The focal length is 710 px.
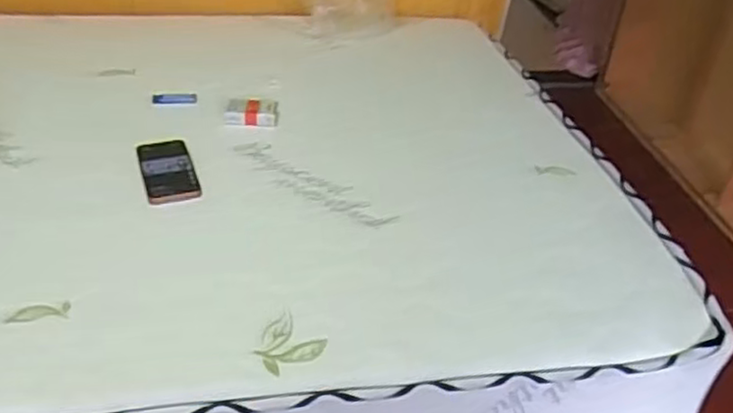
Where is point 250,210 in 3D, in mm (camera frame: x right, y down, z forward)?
(-165, 5, 1006)

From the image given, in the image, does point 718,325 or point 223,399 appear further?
point 718,325

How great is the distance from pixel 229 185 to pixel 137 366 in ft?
1.137

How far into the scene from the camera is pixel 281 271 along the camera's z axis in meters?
0.898

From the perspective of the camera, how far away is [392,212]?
1025mm

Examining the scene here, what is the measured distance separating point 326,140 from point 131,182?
31.6cm

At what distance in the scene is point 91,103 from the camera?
123.4 cm

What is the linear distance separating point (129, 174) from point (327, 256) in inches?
13.94

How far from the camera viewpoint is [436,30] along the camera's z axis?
1527mm

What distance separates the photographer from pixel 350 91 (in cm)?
129.3

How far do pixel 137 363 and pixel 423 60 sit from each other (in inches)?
33.73

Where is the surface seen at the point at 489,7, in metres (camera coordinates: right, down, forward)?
(0.306, -0.494, 1.755)

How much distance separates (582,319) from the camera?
87.9cm

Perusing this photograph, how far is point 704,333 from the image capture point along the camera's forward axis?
0.872 meters

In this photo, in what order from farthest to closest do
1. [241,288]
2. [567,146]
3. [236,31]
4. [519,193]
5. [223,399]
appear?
1. [236,31]
2. [567,146]
3. [519,193]
4. [241,288]
5. [223,399]

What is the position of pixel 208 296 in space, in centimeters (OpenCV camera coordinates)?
(-19.3, 11.0, 86.2)

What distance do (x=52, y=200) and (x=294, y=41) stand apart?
0.650 metres

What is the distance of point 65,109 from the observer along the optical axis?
3.981 ft

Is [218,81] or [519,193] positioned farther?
[218,81]

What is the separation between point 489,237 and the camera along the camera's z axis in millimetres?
982

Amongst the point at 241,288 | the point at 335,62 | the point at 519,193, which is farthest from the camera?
the point at 335,62

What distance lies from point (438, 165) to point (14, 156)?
665 mm

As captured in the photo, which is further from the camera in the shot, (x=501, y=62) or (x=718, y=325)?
(x=501, y=62)
